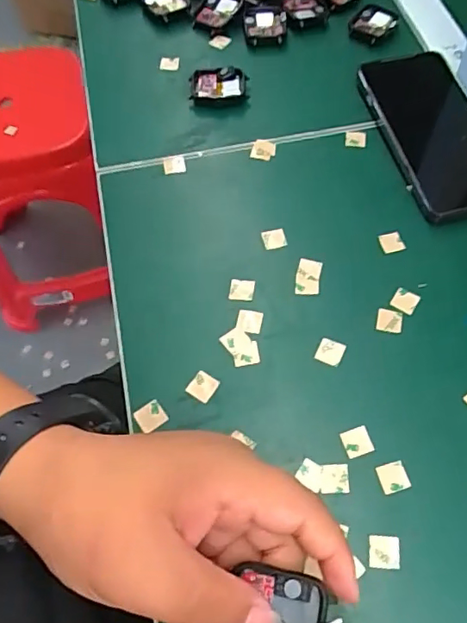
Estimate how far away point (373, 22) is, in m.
0.461
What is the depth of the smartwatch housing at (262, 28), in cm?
46.4
